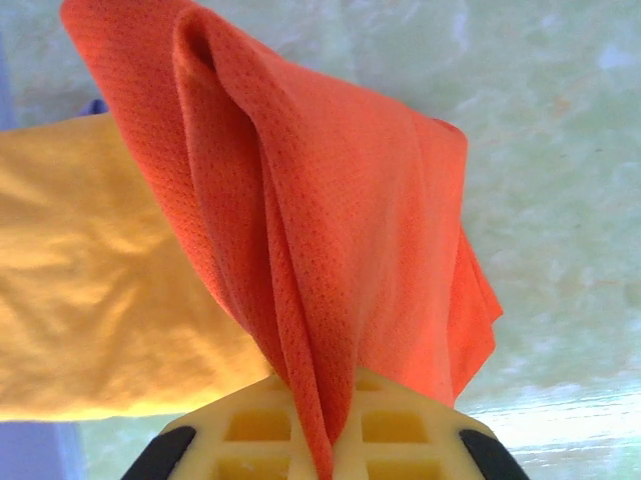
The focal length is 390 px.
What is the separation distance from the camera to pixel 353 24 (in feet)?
0.961

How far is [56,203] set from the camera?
0.262 meters

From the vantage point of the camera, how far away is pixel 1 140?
0.267 metres

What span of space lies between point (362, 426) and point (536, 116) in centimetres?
26.7

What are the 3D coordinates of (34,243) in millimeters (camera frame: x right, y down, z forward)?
(-193, 3, 262)

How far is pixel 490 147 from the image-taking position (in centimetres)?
27.0

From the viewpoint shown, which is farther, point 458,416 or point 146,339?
point 146,339

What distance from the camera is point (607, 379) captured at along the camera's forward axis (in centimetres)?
25.2

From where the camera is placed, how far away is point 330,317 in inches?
2.59

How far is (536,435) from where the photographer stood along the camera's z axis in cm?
26.1

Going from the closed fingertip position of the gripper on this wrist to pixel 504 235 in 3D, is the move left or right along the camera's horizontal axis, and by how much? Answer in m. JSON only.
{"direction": "right", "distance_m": 0.124}

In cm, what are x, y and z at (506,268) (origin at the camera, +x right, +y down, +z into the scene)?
(12.6, 2.0, 26.7)

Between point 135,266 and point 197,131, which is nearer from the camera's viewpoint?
point 197,131

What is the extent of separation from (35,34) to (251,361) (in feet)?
1.201

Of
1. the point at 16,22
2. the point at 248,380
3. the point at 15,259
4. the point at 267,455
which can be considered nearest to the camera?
the point at 267,455

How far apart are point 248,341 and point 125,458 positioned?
20.1 centimetres

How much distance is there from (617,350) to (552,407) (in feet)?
0.182

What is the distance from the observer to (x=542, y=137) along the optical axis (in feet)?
0.861

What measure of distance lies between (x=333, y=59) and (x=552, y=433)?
30.5 cm

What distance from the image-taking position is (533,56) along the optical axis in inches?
10.40

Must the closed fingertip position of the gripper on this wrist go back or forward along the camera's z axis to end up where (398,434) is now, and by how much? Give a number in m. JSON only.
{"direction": "back", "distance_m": 0.024}

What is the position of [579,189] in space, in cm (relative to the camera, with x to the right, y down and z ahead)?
(17.1, -3.3, 25.7)

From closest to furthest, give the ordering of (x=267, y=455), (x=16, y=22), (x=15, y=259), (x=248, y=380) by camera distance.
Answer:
(x=267, y=455)
(x=248, y=380)
(x=15, y=259)
(x=16, y=22)

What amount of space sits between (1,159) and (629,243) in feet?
1.375

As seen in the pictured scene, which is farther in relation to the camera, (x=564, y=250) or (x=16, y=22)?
(x=16, y=22)

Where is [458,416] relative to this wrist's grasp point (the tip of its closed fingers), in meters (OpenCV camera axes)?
(0.023, 0.001, -0.028)

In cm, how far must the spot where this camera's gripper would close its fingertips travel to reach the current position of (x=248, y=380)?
16.1
